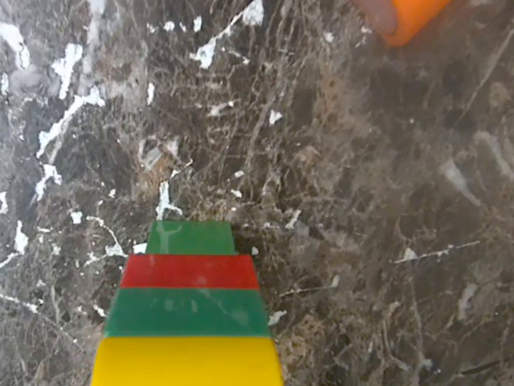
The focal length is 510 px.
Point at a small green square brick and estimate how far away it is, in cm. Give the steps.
Pixel: (176, 237)
Opposite edges: (149, 237), (233, 237)
Apparent size = 233 - 149 = 84 px
Physical size ≈ 3.1 cm
Distance from the camera = focal length × physical size / apparent size = 510 × 3.1 / 84 = 18.8 cm
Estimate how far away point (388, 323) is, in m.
0.219
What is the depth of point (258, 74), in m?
0.194
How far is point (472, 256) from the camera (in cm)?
21.1
